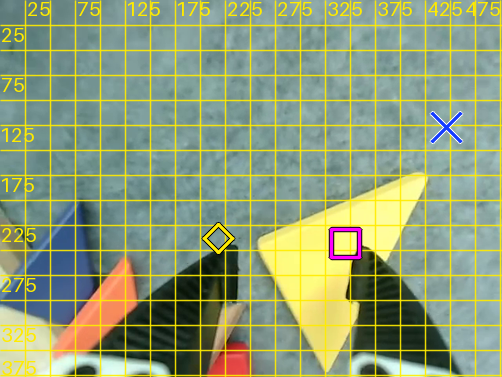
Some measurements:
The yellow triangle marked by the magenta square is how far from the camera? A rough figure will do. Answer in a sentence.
The range from the camera to the yellow triangle marked by the magenta square is 14 centimeters.
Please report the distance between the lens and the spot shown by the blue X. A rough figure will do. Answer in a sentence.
The depth of the spot shown by the blue X is 13 centimeters.
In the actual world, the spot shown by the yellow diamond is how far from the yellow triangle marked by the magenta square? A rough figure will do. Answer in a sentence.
Going straight from the spot shown by the yellow diamond to the yellow triangle marked by the magenta square covers 5 centimeters.
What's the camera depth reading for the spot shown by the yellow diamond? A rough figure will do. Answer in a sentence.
The estimated depth of the spot shown by the yellow diamond from the camera is 15 centimeters.
